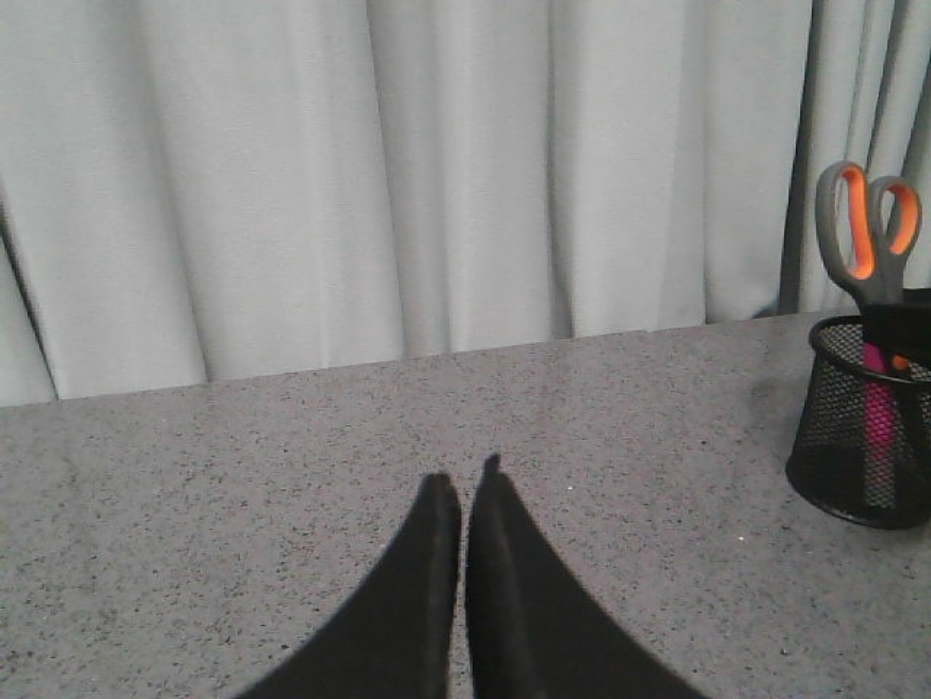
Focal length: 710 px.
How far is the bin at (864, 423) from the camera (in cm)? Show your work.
True size ~ 12.3 cm
Edge pixels: (858, 316), (858, 522)
Apparent size = 522 - 316 = 206 px
Depth = focal length * true size / apparent size = 710 * 12.3 / 206 = 42.4 cm
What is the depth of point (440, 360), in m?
0.60
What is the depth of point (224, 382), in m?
0.56
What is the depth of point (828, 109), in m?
0.62
